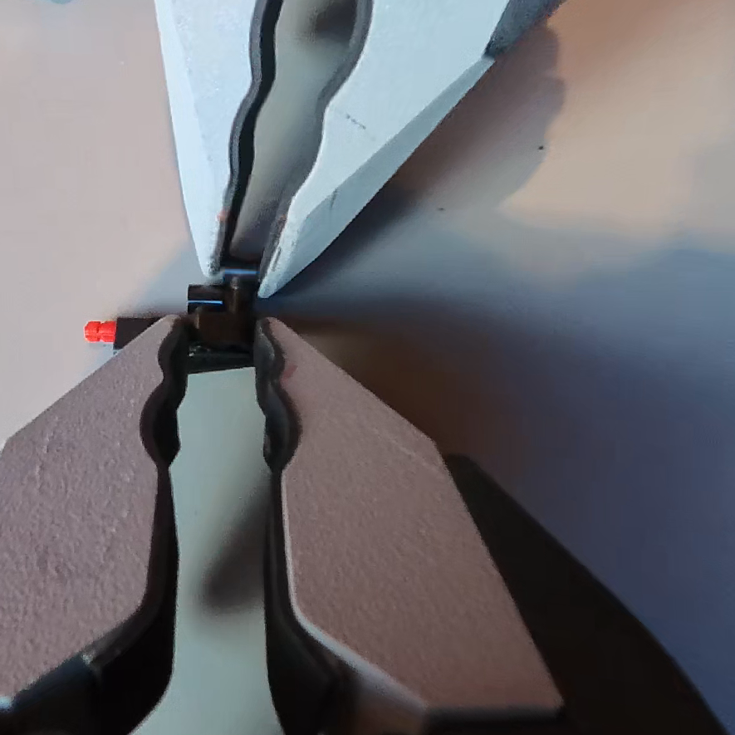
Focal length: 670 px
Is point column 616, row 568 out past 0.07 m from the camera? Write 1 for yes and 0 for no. 1
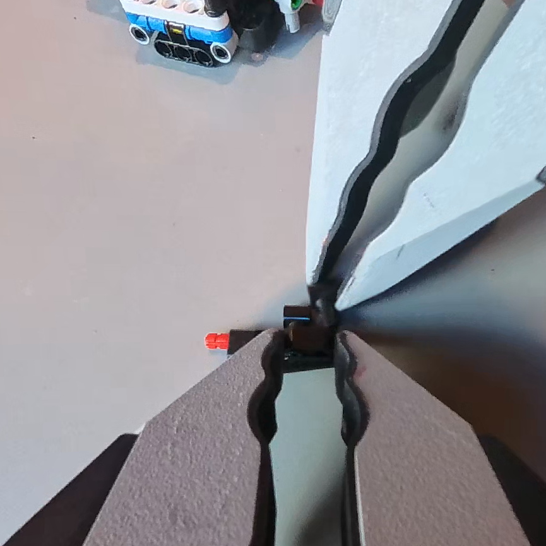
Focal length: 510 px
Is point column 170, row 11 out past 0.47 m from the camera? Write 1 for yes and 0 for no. 0
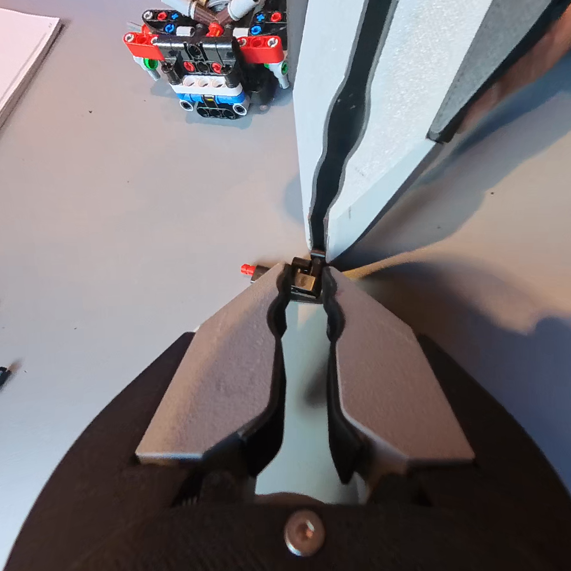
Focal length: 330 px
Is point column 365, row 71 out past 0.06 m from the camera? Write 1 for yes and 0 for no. 1
